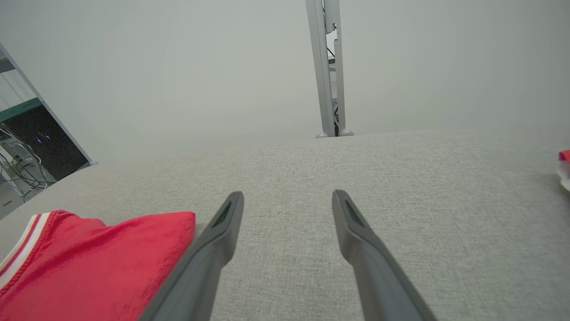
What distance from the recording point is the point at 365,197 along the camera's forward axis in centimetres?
22.1

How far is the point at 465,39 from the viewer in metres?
0.45

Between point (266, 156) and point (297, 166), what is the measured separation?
0.238 ft

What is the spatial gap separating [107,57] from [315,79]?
2.015ft

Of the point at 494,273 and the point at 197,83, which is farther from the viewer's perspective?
the point at 197,83

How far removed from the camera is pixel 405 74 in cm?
51.7

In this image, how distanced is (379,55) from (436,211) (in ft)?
1.50

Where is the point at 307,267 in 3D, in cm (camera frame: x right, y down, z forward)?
(1.8, 7.0, 17.2)

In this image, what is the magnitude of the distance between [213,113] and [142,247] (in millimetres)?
554

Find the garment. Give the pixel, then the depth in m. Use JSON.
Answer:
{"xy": [89, 263], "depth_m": 0.183}

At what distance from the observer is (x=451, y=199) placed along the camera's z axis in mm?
197

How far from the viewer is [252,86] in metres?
0.60

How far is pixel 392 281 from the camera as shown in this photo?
6.4cm

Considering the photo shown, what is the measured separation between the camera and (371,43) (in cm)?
49.8

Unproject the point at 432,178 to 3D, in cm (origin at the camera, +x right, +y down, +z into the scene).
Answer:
(15.4, 0.1, 22.5)

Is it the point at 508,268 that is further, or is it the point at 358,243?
the point at 508,268

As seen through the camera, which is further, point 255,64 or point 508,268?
point 255,64

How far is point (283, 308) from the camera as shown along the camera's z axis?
0.15 metres
